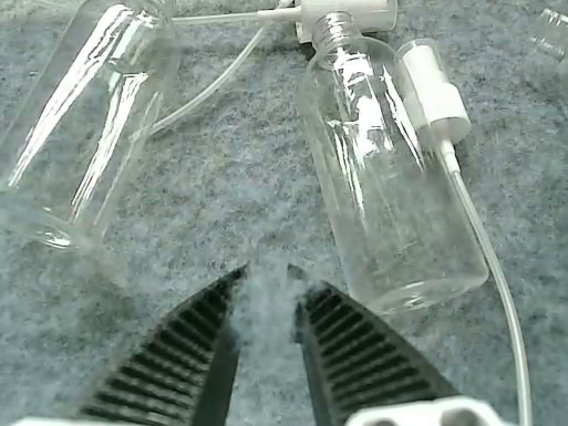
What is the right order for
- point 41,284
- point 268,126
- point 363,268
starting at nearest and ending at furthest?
1. point 363,268
2. point 41,284
3. point 268,126

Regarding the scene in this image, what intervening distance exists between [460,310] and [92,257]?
130 mm

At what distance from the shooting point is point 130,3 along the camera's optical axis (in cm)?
18.3

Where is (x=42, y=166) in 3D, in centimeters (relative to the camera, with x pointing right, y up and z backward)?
(-7.3, 1.4, -15.1)

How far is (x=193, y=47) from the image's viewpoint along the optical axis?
220mm

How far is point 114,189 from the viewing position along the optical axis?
0.176m

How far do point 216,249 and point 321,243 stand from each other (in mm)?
38

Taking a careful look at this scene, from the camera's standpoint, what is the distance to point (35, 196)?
0.147 metres

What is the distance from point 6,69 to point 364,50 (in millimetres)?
153

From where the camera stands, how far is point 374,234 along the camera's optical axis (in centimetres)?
15.3

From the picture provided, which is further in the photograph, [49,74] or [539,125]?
[539,125]

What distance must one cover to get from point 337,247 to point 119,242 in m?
0.079

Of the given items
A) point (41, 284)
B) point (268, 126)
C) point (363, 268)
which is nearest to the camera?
point (363, 268)

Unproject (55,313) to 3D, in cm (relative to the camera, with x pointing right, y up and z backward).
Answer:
(-7.7, -3.4, -17.0)

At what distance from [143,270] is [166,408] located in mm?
97

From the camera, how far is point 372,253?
0.152 metres

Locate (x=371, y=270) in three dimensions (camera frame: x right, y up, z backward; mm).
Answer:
(27, -17, -152)

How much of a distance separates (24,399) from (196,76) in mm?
137

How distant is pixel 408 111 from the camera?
0.618ft

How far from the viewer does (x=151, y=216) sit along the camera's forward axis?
0.609 ft

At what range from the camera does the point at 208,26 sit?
0.739 ft

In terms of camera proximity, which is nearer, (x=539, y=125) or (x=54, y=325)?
(x=54, y=325)
